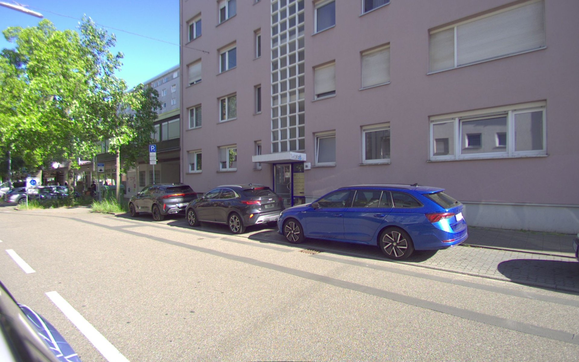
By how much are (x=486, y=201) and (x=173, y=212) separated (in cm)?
1125

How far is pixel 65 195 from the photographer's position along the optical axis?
21.8m

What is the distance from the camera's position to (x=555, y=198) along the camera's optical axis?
767 centimetres

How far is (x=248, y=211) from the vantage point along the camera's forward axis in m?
9.06

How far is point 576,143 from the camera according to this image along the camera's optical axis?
740cm

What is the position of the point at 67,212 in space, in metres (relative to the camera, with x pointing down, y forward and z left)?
(1.96, 18.54, 13.43)

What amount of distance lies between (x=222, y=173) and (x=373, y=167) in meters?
9.05

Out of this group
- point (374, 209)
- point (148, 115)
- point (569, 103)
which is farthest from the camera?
point (148, 115)

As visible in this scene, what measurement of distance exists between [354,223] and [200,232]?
5.77 meters

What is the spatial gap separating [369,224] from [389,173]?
4.73 meters

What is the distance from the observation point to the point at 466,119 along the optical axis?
30.7 feet

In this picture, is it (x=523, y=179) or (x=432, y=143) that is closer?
(x=523, y=179)

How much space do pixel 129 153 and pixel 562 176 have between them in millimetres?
21006

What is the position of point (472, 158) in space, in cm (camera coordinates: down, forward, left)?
(-60, 885, -552)

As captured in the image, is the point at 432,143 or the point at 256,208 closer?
the point at 256,208

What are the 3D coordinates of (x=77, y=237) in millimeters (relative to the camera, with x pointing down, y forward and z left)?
(1671, 9001, 6202)

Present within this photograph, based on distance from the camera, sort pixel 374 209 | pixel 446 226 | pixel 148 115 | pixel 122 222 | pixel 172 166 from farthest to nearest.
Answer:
pixel 172 166 → pixel 148 115 → pixel 122 222 → pixel 374 209 → pixel 446 226

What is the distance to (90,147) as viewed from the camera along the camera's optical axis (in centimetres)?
1841

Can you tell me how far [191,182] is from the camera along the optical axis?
1916cm

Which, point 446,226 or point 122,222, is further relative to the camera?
point 122,222

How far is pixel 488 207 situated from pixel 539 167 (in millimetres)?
1556

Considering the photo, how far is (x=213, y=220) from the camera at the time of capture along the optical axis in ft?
33.0

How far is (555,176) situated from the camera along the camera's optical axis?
25.1 ft
